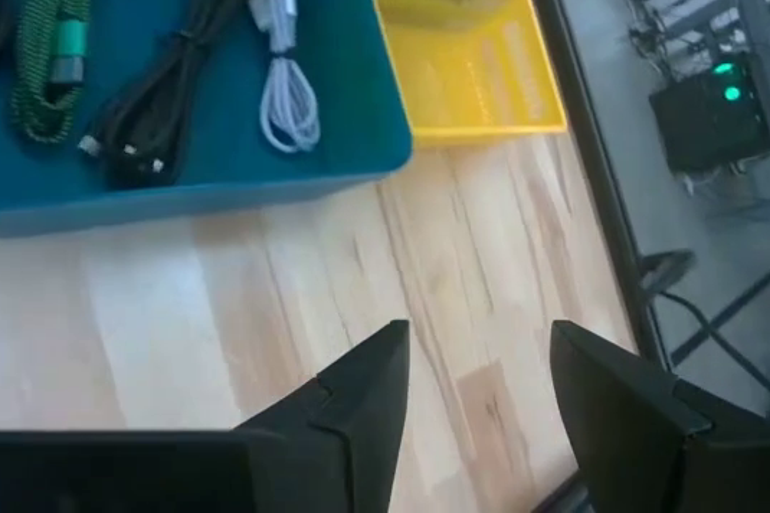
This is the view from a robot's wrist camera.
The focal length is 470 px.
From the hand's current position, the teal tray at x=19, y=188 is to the left.
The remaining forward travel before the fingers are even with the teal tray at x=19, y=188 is 9.1 cm.
